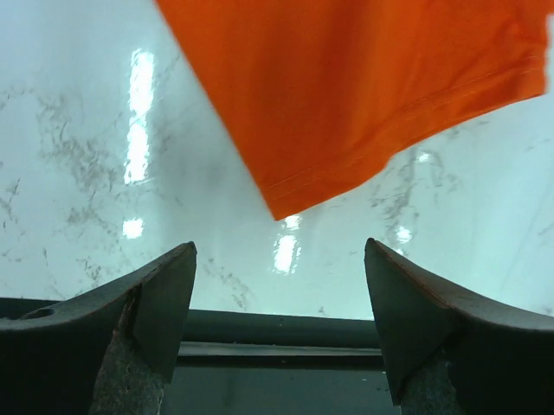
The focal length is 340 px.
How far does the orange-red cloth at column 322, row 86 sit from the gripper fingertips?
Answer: The gap is 80 millimetres.
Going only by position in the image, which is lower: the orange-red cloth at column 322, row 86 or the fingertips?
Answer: The fingertips are lower in the image.
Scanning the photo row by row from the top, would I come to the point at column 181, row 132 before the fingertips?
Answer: Yes.
